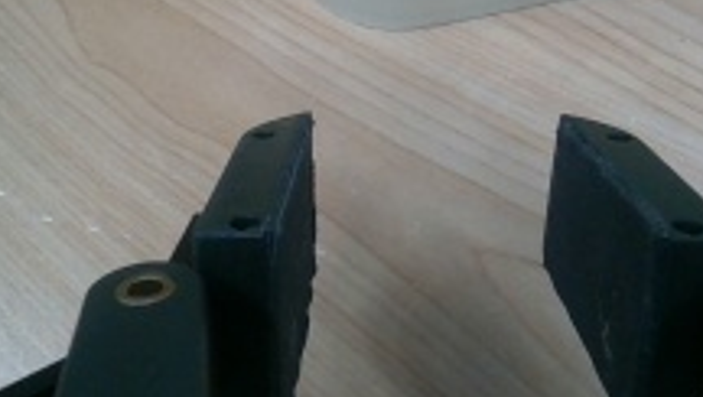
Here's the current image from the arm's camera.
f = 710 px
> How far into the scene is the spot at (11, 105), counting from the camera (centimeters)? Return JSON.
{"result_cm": 16.0}
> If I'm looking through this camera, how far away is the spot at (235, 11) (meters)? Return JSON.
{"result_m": 0.164}
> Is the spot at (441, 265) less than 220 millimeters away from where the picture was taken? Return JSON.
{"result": true}
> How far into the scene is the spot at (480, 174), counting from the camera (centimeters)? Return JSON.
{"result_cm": 13.6}
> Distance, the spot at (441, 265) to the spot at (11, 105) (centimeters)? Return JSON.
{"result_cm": 10.4}
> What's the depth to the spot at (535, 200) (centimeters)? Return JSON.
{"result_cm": 13.2}
